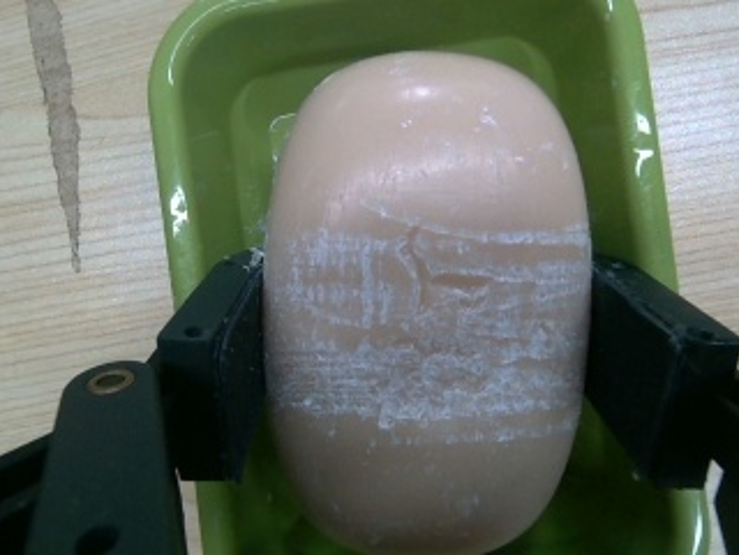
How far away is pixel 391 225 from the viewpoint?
0.224 ft

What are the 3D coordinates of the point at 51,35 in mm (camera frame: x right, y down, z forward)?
(-86, -65, 134)

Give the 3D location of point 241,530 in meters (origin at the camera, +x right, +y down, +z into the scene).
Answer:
(-0.023, 0.045, 0.089)

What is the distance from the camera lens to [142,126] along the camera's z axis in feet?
0.432

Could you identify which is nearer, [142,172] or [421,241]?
[421,241]

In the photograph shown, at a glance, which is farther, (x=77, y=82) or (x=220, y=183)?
(x=77, y=82)

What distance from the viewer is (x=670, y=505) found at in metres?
0.082

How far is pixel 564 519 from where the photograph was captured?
103 mm

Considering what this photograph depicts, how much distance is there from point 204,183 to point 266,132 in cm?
2.7

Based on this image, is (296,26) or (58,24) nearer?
(296,26)

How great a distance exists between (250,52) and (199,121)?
20mm

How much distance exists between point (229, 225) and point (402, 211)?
2.20 inches

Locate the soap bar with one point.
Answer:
(426, 287)

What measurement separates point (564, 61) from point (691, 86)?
0.138 ft

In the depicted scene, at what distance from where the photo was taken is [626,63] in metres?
0.090

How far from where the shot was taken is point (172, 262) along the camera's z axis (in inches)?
3.85

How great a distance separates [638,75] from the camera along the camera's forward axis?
0.090 metres

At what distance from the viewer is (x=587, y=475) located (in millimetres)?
99

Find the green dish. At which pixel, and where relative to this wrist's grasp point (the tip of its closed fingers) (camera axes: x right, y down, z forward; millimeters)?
(204, 105), offset (-44, -44, -9)
